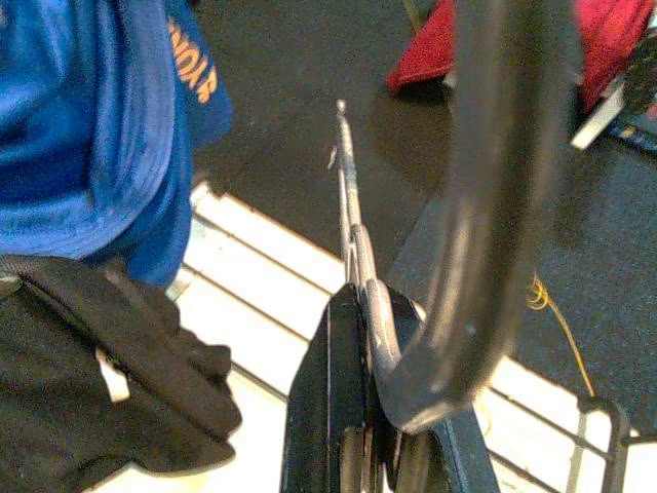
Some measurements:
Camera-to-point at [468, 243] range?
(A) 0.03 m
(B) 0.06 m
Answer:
B
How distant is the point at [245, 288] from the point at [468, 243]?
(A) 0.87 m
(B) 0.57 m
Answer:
A
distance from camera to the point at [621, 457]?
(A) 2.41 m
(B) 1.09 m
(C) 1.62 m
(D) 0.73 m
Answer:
D
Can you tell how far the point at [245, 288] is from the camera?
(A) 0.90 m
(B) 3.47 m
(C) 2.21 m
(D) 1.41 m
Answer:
A
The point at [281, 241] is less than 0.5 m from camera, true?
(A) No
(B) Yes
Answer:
A
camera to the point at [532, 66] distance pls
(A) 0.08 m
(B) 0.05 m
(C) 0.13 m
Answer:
B
